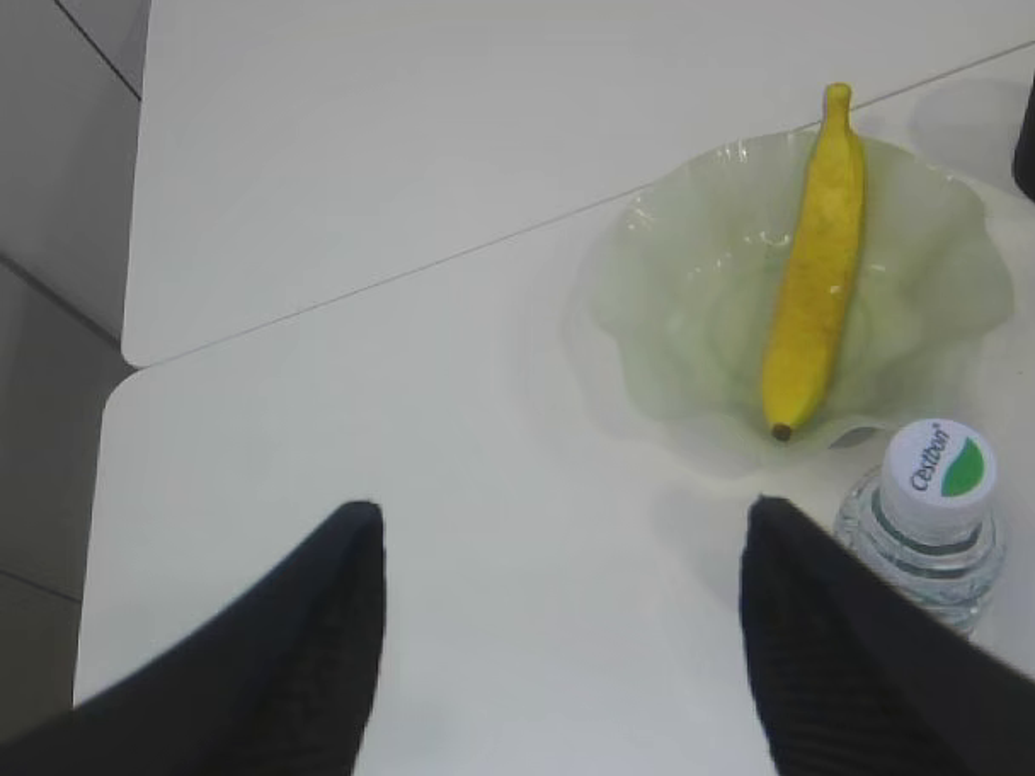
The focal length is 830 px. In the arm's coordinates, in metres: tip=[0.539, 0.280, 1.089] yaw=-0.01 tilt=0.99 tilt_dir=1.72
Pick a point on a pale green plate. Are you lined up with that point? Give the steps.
Pale green plate: pixel (664, 281)
Spot straight below the gripper: below the picture
Gap right in the picture ~ 0.001 m
Gap up in the picture ~ 0.283 m
Picture right, in the arm's axes = (cos(yaw), sin(yaw)) = (cos(-0.01), sin(-0.01)) = (1.000, -0.010)
Picture up, in the arm's axes = (-sin(yaw), cos(yaw)) = (0.010, 1.000)
Move = gap right * picture right + gap up * picture up = 0.001 * (1.000, -0.010) + 0.283 * (0.010, 1.000) = (0.004, 0.283) m
Target = tip + move = (0.539, 0.280) + (0.004, 0.283) = (0.543, 0.563) m
Length of the move = sqrt(0.004**2 + 0.283**2) = 0.283 m
Lined up (within 0.02 m)? 0.283 >= 0.02, so no
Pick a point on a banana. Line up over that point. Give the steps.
Banana: pixel (814, 268)
Spot straight below the gripper: below the picture
Gap right in the picture ~ 0.086 m
Gap up in the picture ~ 0.265 m
Picture right, in the arm's axes = (cos(yaw), sin(yaw)) = (cos(-0.01), sin(-0.01)) = (1.000, -0.010)
Picture up, in the arm's axes = (-sin(yaw), cos(yaw)) = (0.010, 1.000)
Move = gap right * picture right + gap up * picture up = 0.086 * (1.000, -0.010) + 0.265 * (0.010, 1.000) = (0.089, 0.264) m
Target = tip + move = (0.539, 0.280) + (0.089, 0.264) = (0.628, 0.544) m
Length of the move = sqrt(0.089**2 + 0.264**2) = 0.279 m
Lined up before the move (within 0.02 m)? 0.279 >= 0.02, so no
